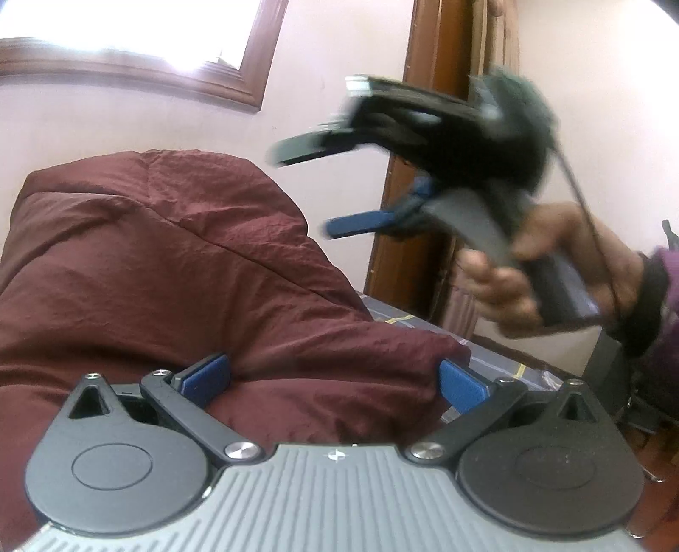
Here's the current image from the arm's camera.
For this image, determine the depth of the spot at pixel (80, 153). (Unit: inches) 13.0 inches
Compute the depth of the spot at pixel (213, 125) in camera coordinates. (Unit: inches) 19.8 inches
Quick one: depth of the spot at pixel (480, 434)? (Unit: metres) 0.067 metres
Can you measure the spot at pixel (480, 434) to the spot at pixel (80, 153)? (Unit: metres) 0.550 metres
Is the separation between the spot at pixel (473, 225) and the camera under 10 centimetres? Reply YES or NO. NO
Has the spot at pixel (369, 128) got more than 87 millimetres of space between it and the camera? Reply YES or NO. YES
